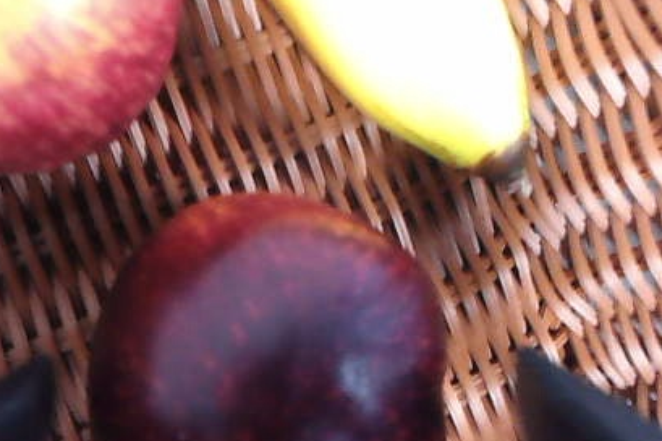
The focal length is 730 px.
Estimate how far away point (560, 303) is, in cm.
16.6
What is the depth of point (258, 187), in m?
0.165
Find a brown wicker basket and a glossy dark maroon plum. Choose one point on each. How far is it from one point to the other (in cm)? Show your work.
Brown wicker basket: pixel (643, 261), depth ≈ 14.6 cm
Glossy dark maroon plum: pixel (266, 375), depth ≈ 10.0 cm
Offset in the image plane ≈ 7.4 cm
Depth offset = 14.6 - 10.0 = 4.6 cm
Distance = sqrt(offset in the image plane^2 + depth offset^2) = sqrt(7.4^2 + 4.6^2) = 8.7 cm
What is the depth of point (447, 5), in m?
0.129
